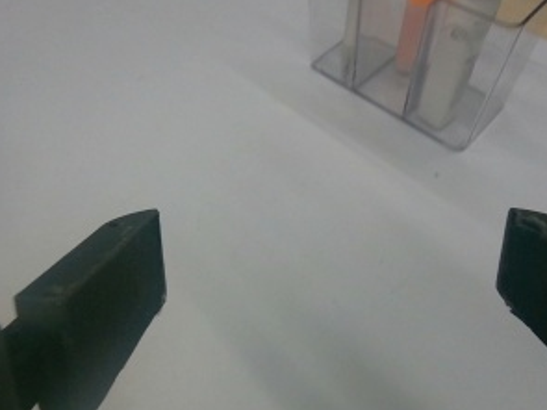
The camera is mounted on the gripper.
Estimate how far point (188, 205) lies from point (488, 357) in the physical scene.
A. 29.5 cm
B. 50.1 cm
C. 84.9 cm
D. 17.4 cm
D.
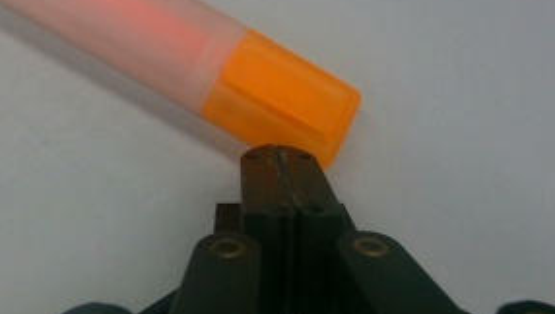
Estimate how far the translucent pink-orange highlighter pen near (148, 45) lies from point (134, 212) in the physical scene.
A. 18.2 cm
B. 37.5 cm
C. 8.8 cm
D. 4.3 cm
D.
